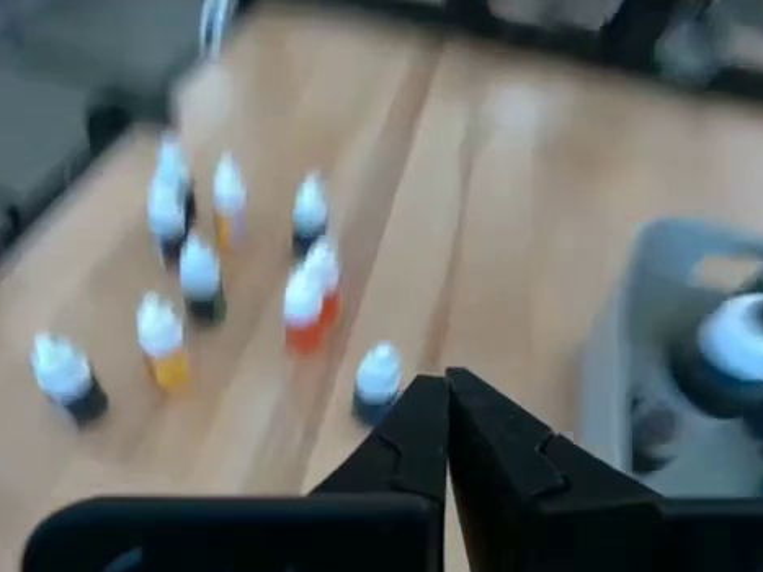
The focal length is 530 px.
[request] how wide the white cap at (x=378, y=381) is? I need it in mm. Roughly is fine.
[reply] 18
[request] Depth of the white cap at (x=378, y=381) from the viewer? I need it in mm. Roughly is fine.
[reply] 214
